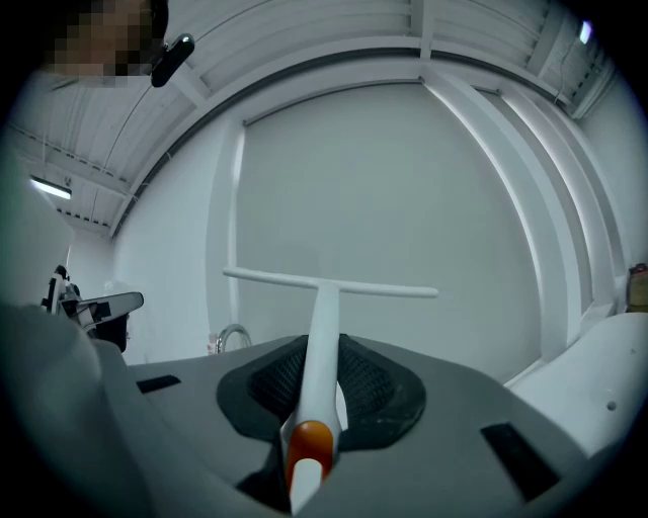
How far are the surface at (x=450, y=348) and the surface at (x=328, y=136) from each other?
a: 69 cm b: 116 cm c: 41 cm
b

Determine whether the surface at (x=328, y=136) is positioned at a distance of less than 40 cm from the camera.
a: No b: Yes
a

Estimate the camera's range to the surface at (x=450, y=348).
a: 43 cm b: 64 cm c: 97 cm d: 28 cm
a

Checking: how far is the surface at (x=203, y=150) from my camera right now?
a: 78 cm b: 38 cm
a

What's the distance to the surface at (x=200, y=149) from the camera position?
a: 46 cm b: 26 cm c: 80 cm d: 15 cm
c

